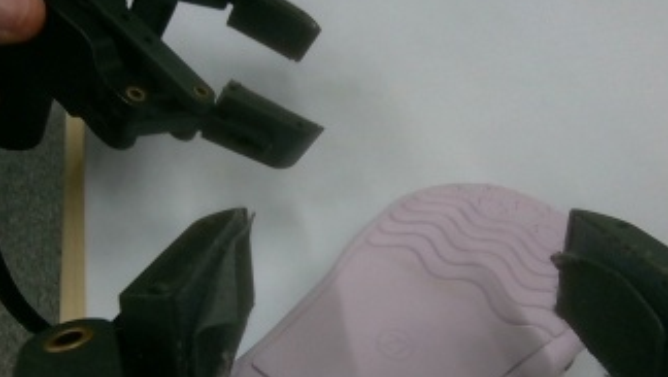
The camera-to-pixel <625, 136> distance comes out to 226 mm.
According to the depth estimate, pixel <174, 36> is 287 mm from the camera.
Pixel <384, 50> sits 277 mm from the camera.
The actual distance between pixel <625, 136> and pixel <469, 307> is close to 175 mm.
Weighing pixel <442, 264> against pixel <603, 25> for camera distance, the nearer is pixel <442, 264>.
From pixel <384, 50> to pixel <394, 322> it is 205 mm.
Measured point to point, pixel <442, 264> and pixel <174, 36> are 239 mm apart.
